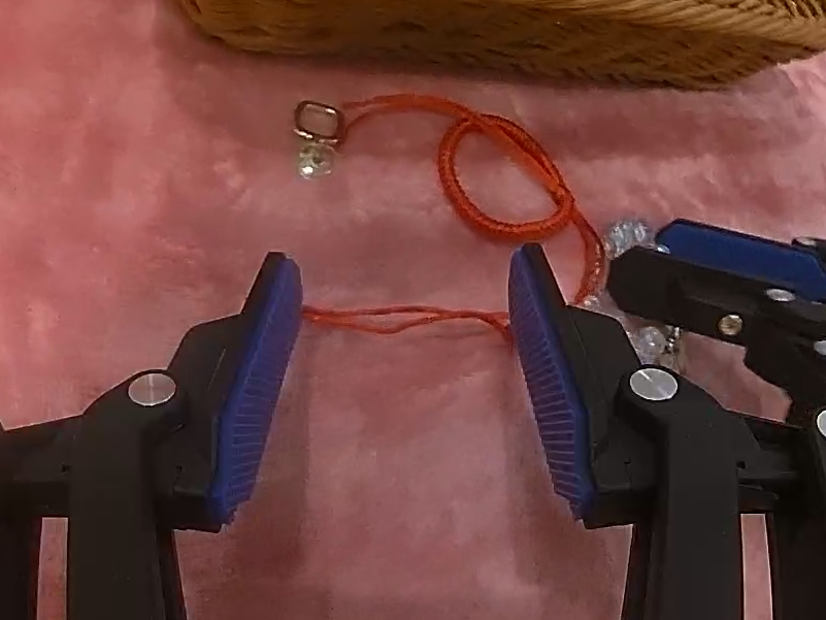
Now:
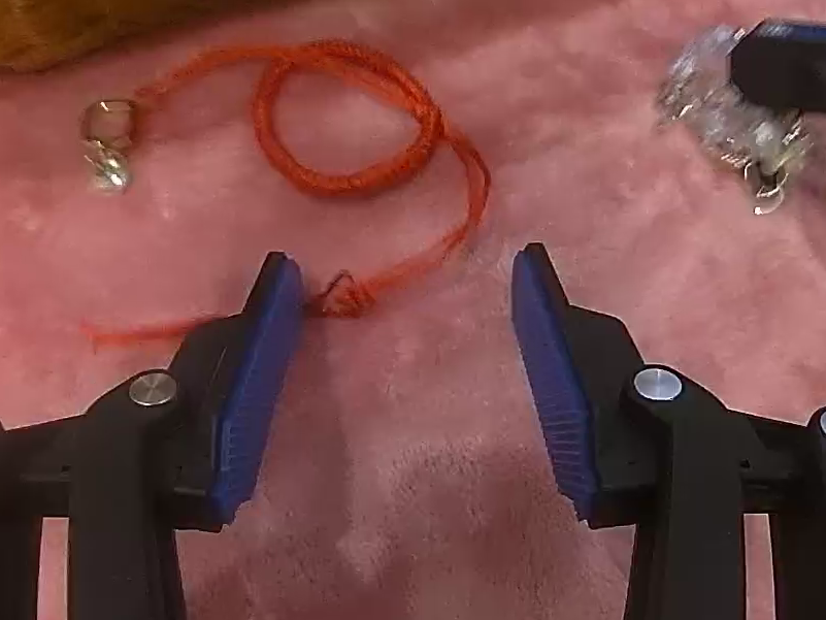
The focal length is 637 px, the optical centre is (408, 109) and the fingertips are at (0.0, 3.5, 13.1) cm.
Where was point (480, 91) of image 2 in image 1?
[597, 192]
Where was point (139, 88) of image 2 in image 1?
[345, 102]
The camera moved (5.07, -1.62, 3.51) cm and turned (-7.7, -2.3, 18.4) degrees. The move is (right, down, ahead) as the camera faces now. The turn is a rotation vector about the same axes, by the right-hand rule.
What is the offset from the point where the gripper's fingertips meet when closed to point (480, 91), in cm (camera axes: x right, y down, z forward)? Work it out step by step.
In image 1: (597, 192)
Lens distortion: small
Without the rotation = (597, 192) rotated by (7.7, 2.3, -18.4) degrees = (627, 39)
Disparity in x = 627 − 480 = 147 px
Pixels from centre = 627 − 408 = 219 px
Depth = (focal length × move right − pixels from centre × move ahead) ÷ disparity = (637 × 5.07 − 219 × 3.51) ÷ 147 = (3229.59 − 768.69) ÷ 147 = 2460.9 ÷ 147 = 16.7 cm
Right of the camera = (x − centre x) × depth ÷ focal length = (480 − 408) × 16.7 ÷ 637 = 1.9 cm
Down from the camera = (y − centre y) × depth ÷ focal length = (91 − 109) × 16.7 ÷ 637 = -0.5 cm
From the fingertips = (right, down, depth) − fingertips = (1.9, -0.5, 16.7) − (0.0, 3.5, 13.1) = (1.9, -4.0, 3.6) cm
Is that point where the fingertips would close? no
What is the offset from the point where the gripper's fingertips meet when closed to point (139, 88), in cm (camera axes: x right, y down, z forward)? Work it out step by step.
In image 1: (345, 102)
Lens distortion: too large to triangulate
Estimated depth ≈ 14.8 cm
Right of the camera ≈ -6.7 cm
Down from the camera ≈ -0.5 cm
From the fingertips = (right, down, depth) − fingertips = (-6.7, -0.5, 14.8) − (0.0, 3.5, 13.1) = (-6.7, -4.0, 1.7) cm
Is that point where the fingertips would close? no
